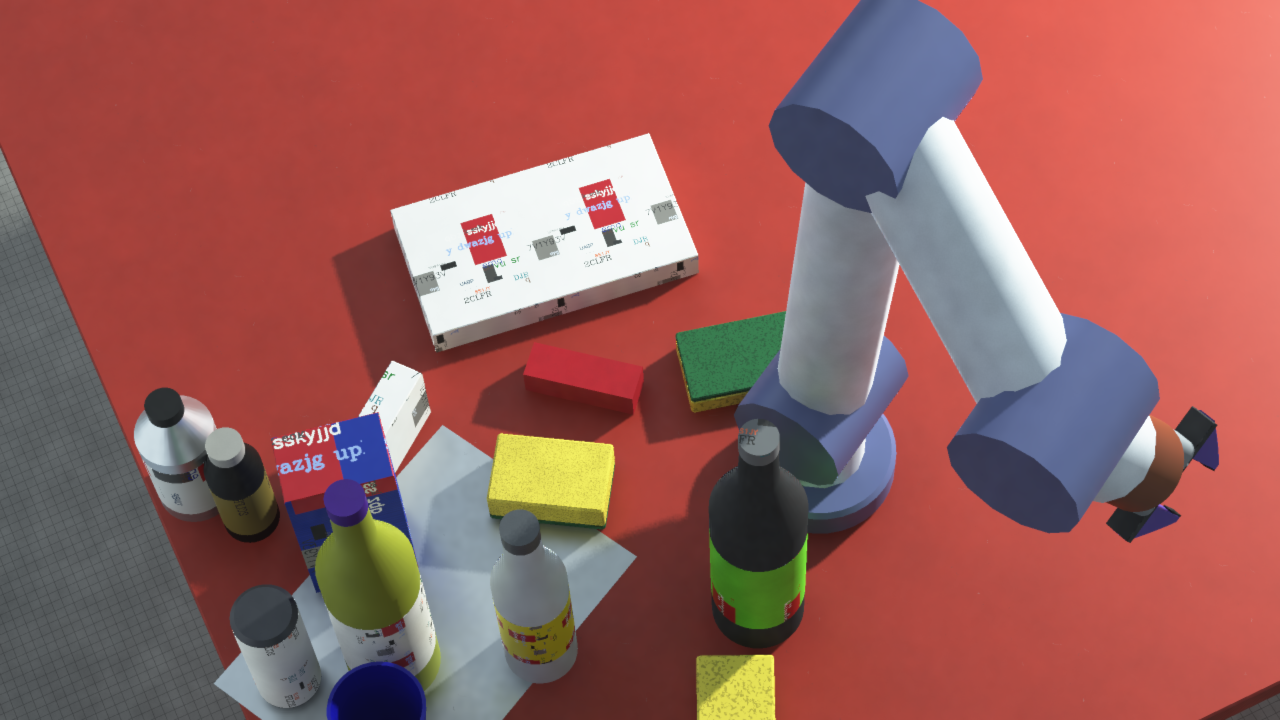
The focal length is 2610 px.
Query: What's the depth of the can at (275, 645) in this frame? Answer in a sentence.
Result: I'd estimate 2.01 meters.
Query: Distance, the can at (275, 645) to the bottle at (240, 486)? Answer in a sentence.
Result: They're about 0.16 meters apart.
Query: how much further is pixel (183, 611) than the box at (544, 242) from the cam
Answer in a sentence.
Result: Depth difference is 0.79 meters.
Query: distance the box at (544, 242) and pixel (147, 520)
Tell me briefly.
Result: Around 1.04 meters.
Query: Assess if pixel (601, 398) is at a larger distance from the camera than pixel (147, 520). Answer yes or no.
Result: no
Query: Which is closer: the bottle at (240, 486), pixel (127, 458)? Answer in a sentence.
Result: The bottle at (240, 486) is the nearer one.
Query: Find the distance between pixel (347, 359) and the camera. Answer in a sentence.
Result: The camera is 2.28 meters from pixel (347, 359).
